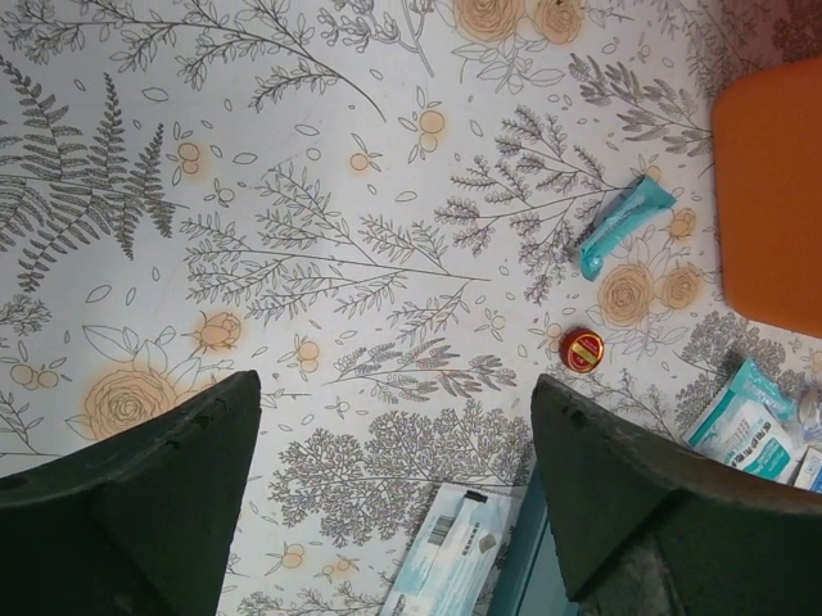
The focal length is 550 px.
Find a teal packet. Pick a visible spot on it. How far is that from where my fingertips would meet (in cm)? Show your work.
Where the fingertips would meet: pixel (391, 383), depth ≈ 14.9 cm
Teal packet: pixel (647, 199), depth ≈ 31.6 cm
Forward = object depth - fingertip depth = 31.6 - 14.9 = 16.7 cm
Right of the fingertips ≈ 14.5 cm
Down from the fingertips ≈ -8.4 cm
Total distance = sqrt(forward^2 + right^2 + down^2) = sqrt(16.7^2 + 14.5^2 + (-8.4)^2) = 23.7 cm
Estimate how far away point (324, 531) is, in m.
0.308
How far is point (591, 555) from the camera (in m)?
0.101
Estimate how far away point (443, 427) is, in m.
0.316
